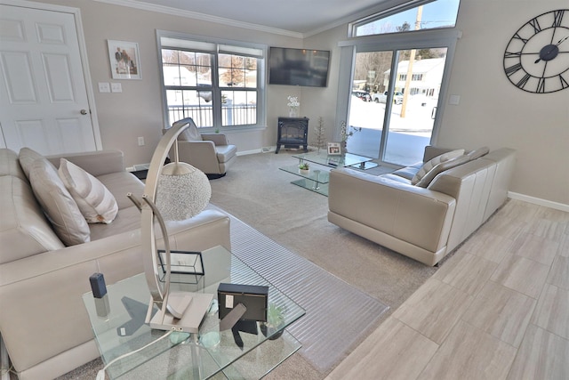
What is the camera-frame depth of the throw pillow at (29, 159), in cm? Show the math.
Edge pixels: (41, 154), (25, 176)
Real span across the line of sight ≈ 16.5 cm
Span in pixels = √((41 − 25)² + (176 − 154)²) = 27 px
Focal length ≈ 290 px
Depth = focal length × real span ÷ span in pixels = 290 × 16.5 ÷ 27 = 177.2 cm
